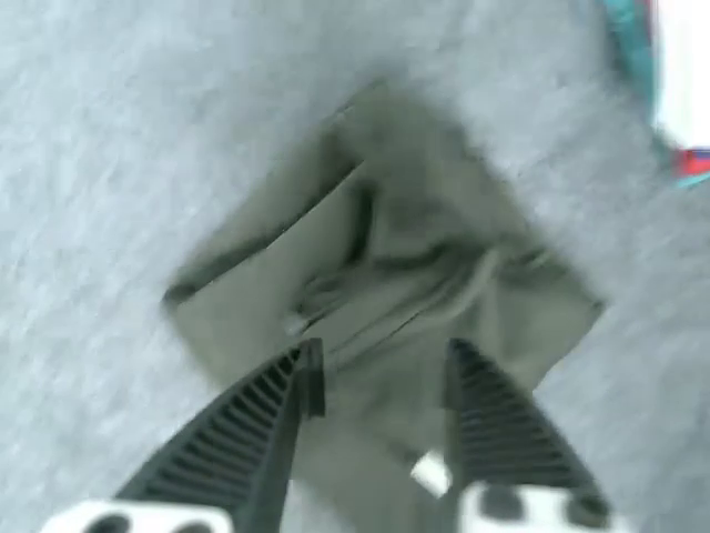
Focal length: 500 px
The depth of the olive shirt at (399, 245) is 22.3 centimetres.
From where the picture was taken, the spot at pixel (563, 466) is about 8.5 centimetres away.
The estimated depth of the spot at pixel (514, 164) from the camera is 22.1 centimetres.
